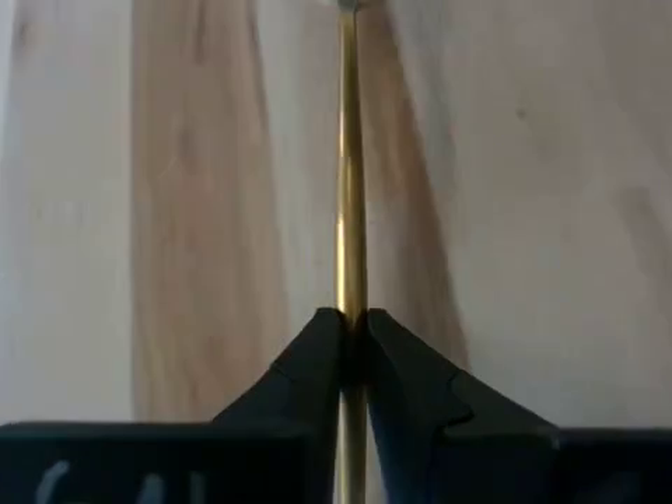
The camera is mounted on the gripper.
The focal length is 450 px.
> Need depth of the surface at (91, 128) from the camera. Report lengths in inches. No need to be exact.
6 inches
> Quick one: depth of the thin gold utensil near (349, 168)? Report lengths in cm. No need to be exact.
13 centimeters
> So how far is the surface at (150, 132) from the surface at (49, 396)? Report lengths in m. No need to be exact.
0.08 meters
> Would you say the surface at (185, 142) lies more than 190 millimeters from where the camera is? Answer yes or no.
no
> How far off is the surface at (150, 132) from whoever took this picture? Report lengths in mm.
141 millimeters
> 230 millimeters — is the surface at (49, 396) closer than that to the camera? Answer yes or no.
yes
